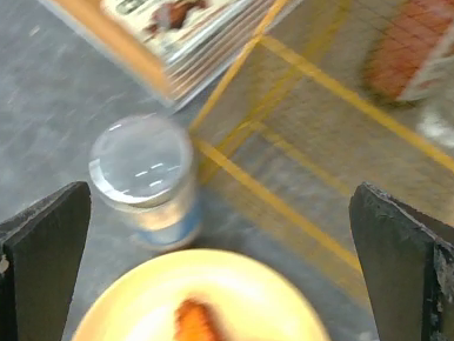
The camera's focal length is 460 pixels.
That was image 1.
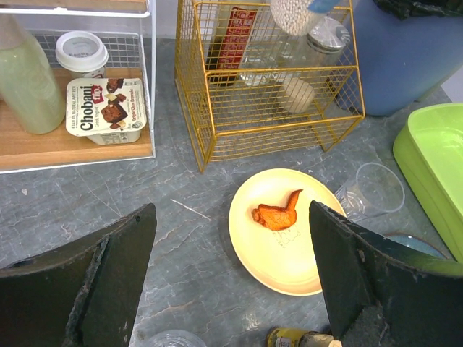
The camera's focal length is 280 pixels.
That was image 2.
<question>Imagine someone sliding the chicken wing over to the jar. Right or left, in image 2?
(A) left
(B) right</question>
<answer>(A) left</answer>
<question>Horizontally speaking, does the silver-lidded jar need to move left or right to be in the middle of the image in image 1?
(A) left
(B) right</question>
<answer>(B) right</answer>
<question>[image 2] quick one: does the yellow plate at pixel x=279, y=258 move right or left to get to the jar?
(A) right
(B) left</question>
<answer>(B) left</answer>
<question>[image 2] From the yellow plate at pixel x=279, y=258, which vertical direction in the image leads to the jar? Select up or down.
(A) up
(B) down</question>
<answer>(A) up</answer>
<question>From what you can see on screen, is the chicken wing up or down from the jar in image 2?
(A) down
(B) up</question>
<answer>(A) down</answer>
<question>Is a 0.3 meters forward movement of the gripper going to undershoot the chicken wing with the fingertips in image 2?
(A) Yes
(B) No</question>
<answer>(B) No</answer>
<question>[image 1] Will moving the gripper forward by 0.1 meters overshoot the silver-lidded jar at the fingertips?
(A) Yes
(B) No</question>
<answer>(A) Yes</answer>
